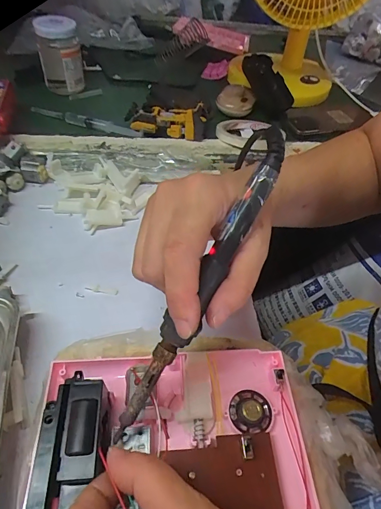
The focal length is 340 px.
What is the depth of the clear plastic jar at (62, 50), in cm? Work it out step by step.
Edge pixels: (52, 14), (69, 95)
Real size ≈ 13.1 cm
Apparent size = sqrt((69 - 52)^2 + (95 - 14)^2) = 83 px
Distance = focal length * real size / apparent size = 340 * 13.1 / 83 = 53.7 cm
